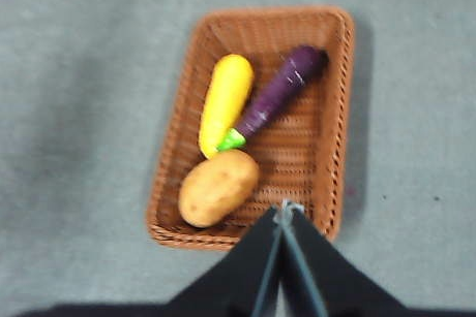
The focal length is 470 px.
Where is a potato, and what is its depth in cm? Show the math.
Location: (220, 184)
Endpoints: (181, 213), (253, 159)
Size in the image = sqrt((253 - 181)**2 + (213 - 159)**2) = 90 px
True size ~ 8.8 cm
Distance = focal length * true size / size in the image = 470 * 8.8 / 90 = 46.0 cm
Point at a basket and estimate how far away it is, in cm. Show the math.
Location: (298, 151)
Endpoints: (169, 120), (346, 133)
Size in the image = sqrt((346 - 169)**2 + (133 - 120)**2) = 177 px
True size ~ 19.2 cm
Distance = focal length * true size / size in the image = 470 * 19.2 / 177 = 51.0 cm
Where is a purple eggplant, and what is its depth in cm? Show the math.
Location: (307, 60)
Endpoints: (261, 92), (281, 110)
Size in the image = sqrt((281 - 261)**2 + (110 - 92)**2) = 27 px
True size ~ 3.0 cm
Distance = focal length * true size / size in the image = 470 * 3.0 / 27 = 52.2 cm
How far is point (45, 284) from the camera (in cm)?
51.0
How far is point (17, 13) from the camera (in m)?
0.71
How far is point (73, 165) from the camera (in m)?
0.57
